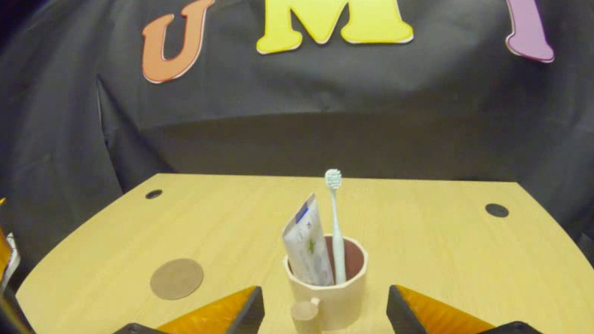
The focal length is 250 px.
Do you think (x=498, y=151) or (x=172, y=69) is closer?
(x=498, y=151)

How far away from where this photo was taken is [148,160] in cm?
75.0

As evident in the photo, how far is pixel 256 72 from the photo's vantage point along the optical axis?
525mm

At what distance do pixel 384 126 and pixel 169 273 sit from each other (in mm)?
500

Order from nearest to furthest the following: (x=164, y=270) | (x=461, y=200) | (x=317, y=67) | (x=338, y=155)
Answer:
1. (x=164, y=270)
2. (x=461, y=200)
3. (x=317, y=67)
4. (x=338, y=155)

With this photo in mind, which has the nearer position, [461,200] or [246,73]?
[461,200]

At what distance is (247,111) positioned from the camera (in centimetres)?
55.5

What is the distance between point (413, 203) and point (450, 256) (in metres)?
0.156

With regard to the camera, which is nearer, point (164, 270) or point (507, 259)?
point (507, 259)

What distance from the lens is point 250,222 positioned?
421mm

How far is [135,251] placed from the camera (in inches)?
13.92

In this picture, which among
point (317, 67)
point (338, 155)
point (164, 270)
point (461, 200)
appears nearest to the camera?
point (164, 270)

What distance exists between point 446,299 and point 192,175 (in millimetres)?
708

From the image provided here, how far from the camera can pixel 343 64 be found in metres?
0.453

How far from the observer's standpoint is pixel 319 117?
1.667 ft

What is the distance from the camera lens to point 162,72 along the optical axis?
612mm

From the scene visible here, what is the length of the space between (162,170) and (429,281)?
825 millimetres

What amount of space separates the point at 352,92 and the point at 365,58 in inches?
3.49

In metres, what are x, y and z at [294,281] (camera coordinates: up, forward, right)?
(-0.103, 0.173, -0.004)

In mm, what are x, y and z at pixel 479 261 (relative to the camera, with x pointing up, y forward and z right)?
(-145, 240, 251)

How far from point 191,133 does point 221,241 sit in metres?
0.395

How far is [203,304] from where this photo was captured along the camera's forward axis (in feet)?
0.803

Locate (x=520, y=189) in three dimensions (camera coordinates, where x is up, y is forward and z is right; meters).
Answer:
(-0.044, 0.378, 0.513)
